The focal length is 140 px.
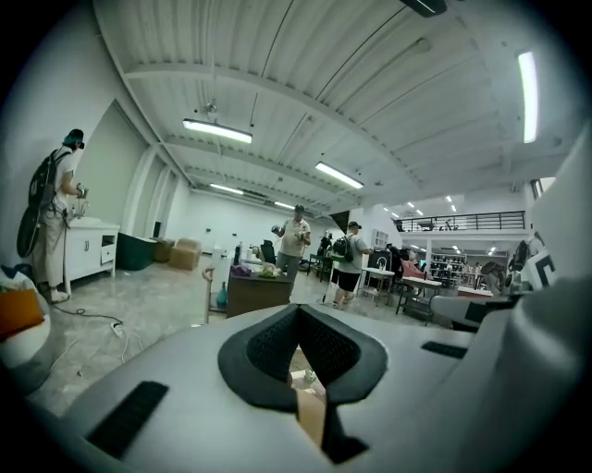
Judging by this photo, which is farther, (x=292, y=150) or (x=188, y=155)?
(x=188, y=155)

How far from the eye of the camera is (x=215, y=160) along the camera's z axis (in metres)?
3.15

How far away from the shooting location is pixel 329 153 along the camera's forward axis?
8.068 ft

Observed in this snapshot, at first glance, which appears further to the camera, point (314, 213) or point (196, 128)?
point (314, 213)

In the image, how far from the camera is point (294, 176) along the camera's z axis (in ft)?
10.87

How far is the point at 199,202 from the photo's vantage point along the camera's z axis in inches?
174.29

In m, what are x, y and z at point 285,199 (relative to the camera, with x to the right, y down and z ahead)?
(-0.399, -1.284, 4.899)

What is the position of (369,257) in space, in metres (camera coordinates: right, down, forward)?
(2.068, 0.640, 3.668)

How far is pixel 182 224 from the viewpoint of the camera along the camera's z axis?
4.23m

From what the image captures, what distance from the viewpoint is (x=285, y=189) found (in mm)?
4641

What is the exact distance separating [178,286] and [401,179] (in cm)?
485.7

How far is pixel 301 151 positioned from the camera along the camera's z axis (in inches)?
99.58

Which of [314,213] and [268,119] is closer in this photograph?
[268,119]

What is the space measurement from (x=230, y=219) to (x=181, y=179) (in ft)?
7.17

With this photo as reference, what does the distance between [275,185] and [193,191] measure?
3080mm

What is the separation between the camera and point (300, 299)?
101.46 inches

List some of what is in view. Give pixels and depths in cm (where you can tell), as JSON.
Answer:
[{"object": "dark table", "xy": [256, 291], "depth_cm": 96.6}, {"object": "white cabinet", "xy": [89, 250]}]

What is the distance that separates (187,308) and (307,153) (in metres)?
3.26
